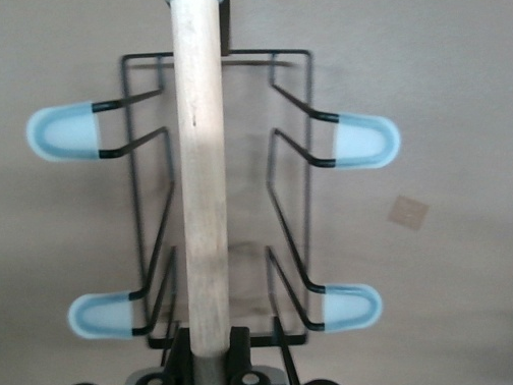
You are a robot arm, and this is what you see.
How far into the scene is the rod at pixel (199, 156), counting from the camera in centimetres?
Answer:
12.5cm
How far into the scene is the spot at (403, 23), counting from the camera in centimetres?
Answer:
30.7cm
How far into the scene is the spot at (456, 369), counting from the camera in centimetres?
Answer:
36.1cm
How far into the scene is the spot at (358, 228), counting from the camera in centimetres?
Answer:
33.1cm
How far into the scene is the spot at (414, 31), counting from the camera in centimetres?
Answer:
30.8cm
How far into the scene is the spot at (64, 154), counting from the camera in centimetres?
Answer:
14.0cm
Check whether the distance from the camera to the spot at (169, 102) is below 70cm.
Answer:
Yes
